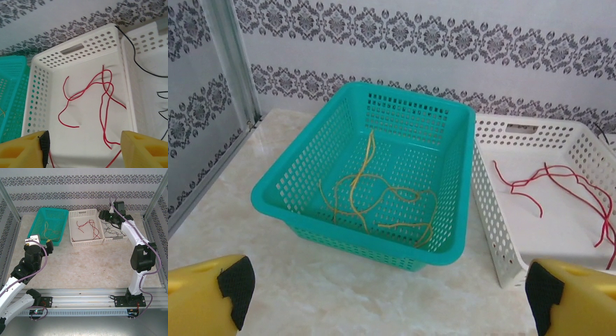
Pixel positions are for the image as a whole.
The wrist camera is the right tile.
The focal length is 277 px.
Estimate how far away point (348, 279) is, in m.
0.374
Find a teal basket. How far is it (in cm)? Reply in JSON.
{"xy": [301, 175], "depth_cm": 41.8}
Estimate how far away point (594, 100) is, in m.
0.559
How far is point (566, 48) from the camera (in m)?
0.499
